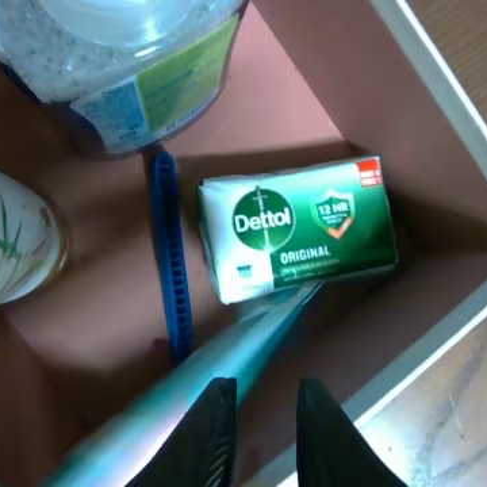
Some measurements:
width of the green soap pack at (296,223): 0.049 m.
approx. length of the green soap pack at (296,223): 0.087 m.
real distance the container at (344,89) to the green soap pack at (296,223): 0.065 m.
